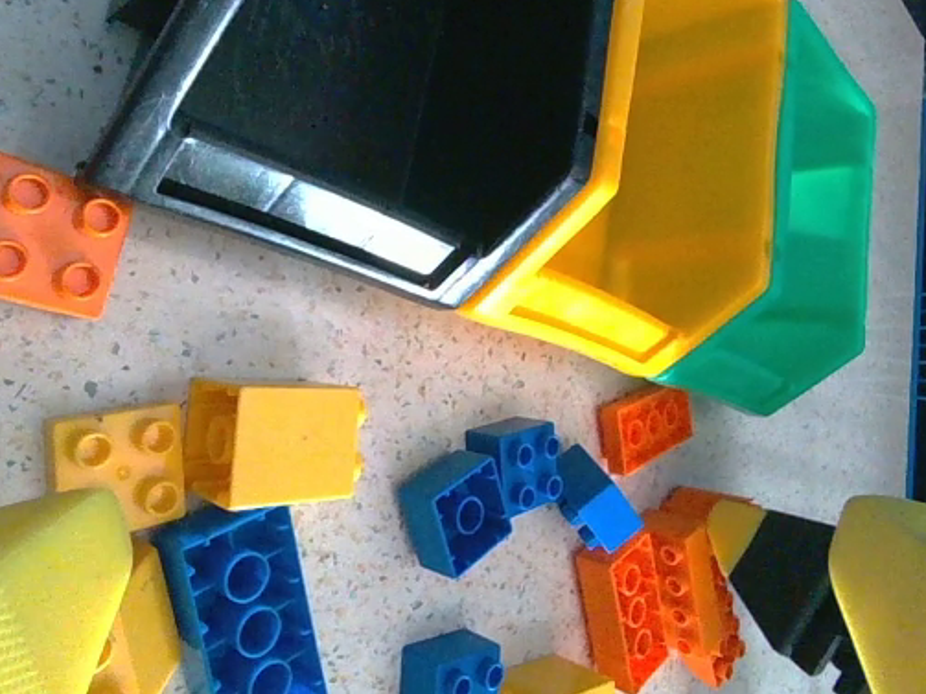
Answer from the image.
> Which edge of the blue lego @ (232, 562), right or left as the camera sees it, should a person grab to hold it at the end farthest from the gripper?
Left.
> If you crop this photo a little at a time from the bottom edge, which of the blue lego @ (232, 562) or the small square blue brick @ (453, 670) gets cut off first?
The small square blue brick.
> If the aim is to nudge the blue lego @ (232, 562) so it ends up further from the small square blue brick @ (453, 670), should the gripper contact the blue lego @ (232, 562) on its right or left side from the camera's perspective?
Right.
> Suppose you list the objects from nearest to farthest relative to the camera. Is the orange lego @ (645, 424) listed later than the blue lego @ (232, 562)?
Yes.
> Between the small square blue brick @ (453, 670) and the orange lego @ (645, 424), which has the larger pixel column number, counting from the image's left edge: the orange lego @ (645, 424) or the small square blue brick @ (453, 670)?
The orange lego.
